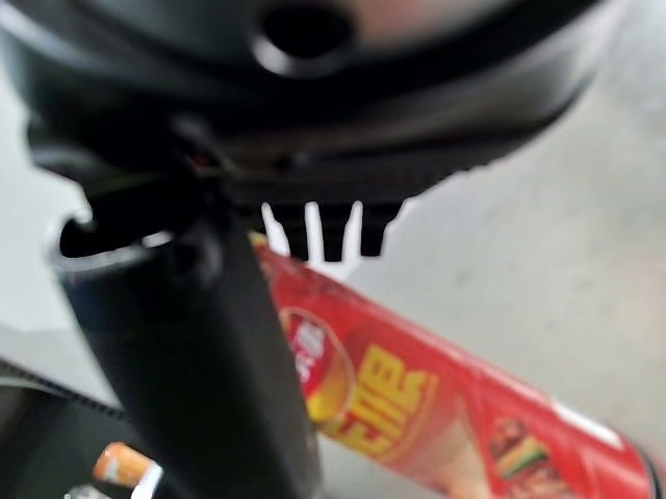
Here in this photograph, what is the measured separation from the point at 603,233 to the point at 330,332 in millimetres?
253

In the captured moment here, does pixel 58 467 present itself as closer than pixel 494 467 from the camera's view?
No

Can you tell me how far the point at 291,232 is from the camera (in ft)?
0.39

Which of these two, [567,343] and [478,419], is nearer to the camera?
[478,419]

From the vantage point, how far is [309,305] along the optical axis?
4.50 inches

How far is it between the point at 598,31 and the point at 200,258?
76mm

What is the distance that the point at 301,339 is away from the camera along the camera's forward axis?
0.11 meters

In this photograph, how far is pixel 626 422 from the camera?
0.17 m

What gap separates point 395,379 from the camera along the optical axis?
128 mm

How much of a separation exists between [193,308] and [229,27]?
0.05 m

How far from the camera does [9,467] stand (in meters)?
0.54

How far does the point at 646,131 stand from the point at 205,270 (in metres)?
0.35

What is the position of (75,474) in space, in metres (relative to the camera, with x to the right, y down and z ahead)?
(-0.457, 0.383, 0.553)

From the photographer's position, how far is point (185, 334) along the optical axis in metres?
0.07

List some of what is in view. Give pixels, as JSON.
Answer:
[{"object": "can", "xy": [416, 399]}]

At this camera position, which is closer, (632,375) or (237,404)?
(237,404)

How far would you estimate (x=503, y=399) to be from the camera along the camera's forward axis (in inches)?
5.17

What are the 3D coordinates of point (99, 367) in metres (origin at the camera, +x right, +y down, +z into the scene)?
(-0.050, 0.023, 0.068)
